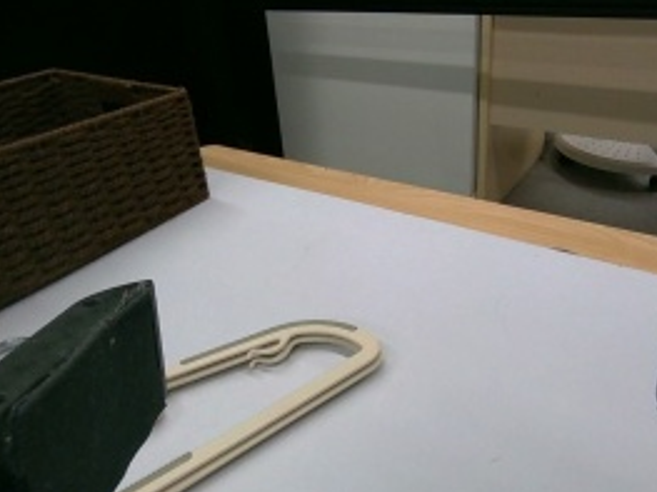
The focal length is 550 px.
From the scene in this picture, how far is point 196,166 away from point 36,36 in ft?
2.73

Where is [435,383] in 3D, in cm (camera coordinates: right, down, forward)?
(6.8, 8.7, 33.7)

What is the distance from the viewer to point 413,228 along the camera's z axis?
50.5 centimetres

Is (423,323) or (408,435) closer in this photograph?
(408,435)

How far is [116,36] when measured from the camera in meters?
1.29

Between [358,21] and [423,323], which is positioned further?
[358,21]

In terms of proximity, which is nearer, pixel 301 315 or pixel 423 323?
pixel 423 323

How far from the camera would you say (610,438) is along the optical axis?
286 millimetres

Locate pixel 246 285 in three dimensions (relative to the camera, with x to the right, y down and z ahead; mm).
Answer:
(-68, 34, 456)

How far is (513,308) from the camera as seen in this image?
389 mm

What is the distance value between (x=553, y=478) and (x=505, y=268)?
19.5cm

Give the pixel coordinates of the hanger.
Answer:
[296,368]

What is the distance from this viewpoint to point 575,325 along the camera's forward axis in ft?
1.20

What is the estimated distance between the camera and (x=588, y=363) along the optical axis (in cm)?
33.4

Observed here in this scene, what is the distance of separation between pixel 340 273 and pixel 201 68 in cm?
119.6

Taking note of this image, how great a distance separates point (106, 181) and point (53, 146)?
0.06 m

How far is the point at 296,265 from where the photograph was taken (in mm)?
475

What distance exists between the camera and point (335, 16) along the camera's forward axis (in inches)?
61.95
